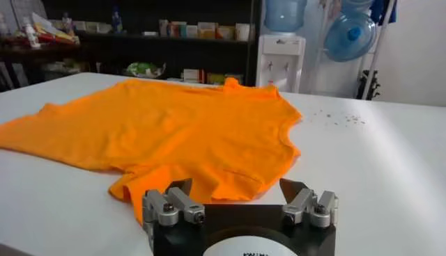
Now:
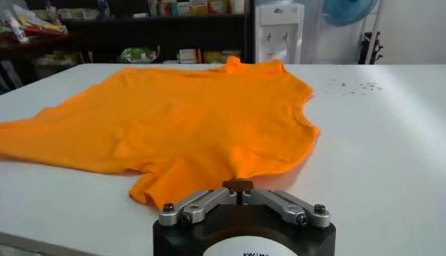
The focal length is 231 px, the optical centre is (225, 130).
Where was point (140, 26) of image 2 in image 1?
[149, 43]
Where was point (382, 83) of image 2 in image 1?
[366, 118]
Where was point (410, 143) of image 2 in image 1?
[384, 177]
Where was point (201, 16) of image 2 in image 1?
[208, 40]
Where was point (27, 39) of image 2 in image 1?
[39, 45]
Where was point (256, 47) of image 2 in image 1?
[257, 74]
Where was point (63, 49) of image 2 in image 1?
[73, 58]
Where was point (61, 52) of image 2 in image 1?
[71, 60]
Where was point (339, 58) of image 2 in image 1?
[337, 91]
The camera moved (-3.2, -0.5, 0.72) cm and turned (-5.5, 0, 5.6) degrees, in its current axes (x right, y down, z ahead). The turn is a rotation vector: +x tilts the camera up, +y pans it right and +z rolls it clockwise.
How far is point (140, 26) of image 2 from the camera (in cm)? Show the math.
Same point in image 1: (149, 43)
Lens distortion: small
Without the rotation = (149, 43) rotated by (5.5, 0, -5.6) degrees = (136, 25)
Disparity in x = 136 - 140 = -4 px, too small to triangulate
Estimated depth: about 197.9 cm
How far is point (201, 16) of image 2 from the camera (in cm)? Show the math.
Same point in image 1: (208, 40)
Lens distortion: small
Without the rotation = (208, 40) rotated by (5.5, 0, -5.6) degrees = (197, 16)
Disparity in x = 197 - 201 = -4 px, too small to triangulate
Estimated depth: about 163.8 cm
